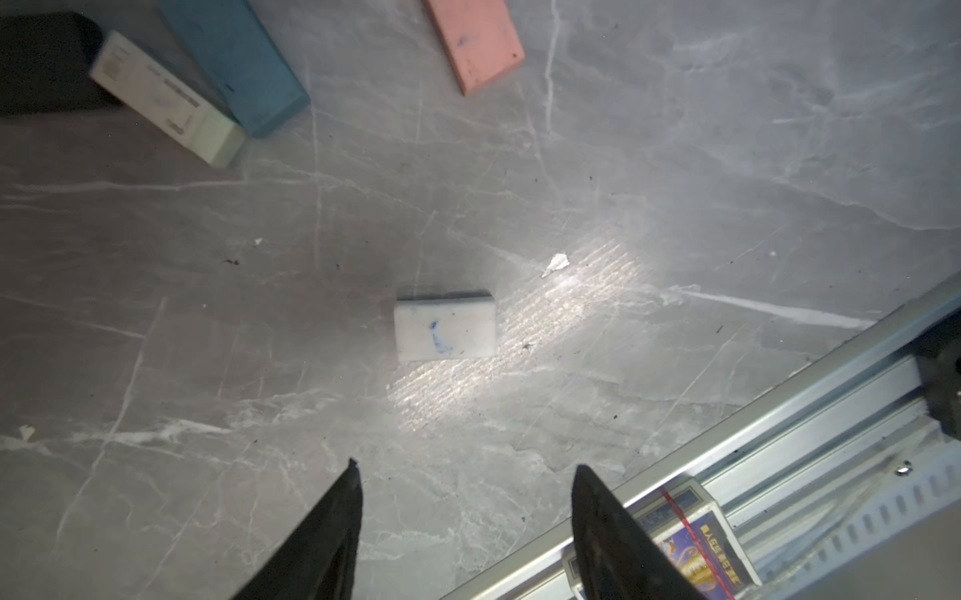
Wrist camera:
- fingertips—the white eraser at (442, 330) distance? Use a full sentence.
- The distance from the fingertips to the white eraser at (442, 330) is 62 mm.
- the move, not forward, that aims the claw at the grey-blue eraser at (218, 28)? Use a full sentence.
- The planar move that aligns the end effector with the grey-blue eraser at (218, 28) is 84 mm to the left and 112 mm up.
- Give the along-axis distance from the fingertip plane to the grey-blue eraser at (218, 28). Use a full sentence.
- Looking down the gripper's axis, the fingertips are behind the grey-blue eraser at (218, 28) by 76 mm.
